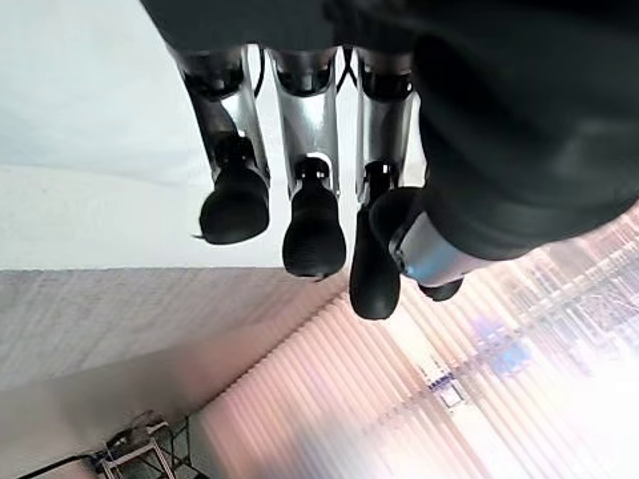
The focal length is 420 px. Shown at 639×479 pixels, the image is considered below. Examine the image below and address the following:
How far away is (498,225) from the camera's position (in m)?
0.070

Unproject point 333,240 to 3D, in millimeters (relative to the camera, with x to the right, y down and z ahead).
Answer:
(5, 0, 136)

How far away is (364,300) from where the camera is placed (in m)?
0.135

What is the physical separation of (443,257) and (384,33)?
45mm

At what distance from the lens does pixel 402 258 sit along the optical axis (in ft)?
0.357

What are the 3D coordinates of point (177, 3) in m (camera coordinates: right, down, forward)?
(-0.023, -0.038, 0.073)

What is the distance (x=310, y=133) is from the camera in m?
0.141

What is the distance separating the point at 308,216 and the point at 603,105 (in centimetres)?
9.9

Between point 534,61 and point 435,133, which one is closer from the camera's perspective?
point 534,61

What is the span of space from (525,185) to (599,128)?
0.011 metres

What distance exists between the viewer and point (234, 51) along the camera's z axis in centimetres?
12.1

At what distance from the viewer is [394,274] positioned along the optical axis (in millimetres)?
135

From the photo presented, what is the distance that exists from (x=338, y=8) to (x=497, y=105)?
0.096 feet

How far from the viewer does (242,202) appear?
0.434ft

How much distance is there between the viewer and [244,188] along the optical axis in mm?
135

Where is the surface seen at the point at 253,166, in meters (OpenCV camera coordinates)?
(-0.023, -0.024, 0.147)

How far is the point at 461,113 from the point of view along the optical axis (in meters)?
0.060

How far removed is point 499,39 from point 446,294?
0.102m
